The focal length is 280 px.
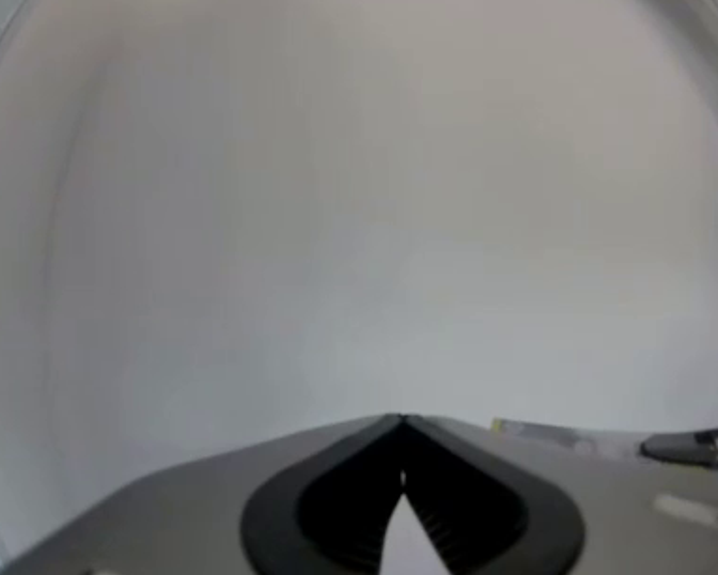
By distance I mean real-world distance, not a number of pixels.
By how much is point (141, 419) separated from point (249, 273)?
329mm

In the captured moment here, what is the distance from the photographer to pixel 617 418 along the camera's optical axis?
569mm

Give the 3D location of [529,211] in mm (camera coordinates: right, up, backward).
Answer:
(348, 159, -511)

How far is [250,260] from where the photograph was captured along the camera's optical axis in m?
0.446

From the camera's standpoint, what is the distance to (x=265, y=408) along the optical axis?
0.463 m

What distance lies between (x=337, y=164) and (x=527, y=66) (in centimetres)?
52.3

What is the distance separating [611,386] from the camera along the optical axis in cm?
56.0

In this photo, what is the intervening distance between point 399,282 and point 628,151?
756 millimetres

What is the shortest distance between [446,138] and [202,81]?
452mm

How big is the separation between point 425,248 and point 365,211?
125mm

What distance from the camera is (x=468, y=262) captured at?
0.503m

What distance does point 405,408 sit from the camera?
50.4 cm

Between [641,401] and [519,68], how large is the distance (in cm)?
98.6

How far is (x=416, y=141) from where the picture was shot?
1.560 feet

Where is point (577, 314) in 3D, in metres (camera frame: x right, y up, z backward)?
(0.501, -0.064, -0.538)

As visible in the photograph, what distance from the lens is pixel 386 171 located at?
18.59 inches

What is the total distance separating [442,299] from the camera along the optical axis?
500 mm

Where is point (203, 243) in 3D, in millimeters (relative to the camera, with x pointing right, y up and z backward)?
(-248, 70, -428)
